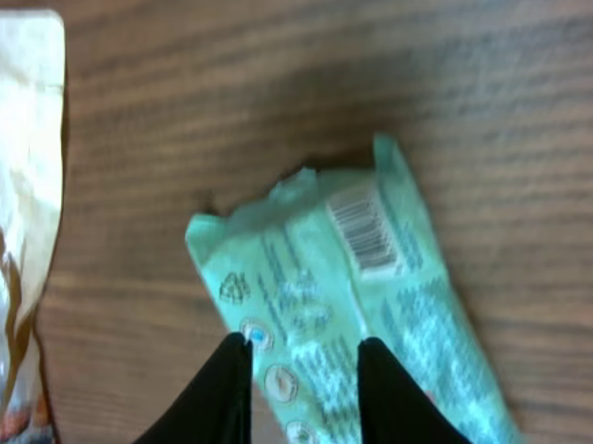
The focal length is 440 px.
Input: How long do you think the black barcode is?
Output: 0.025 metres
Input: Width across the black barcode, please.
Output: 0.013 metres
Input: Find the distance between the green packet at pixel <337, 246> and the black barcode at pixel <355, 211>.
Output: 0.012 metres
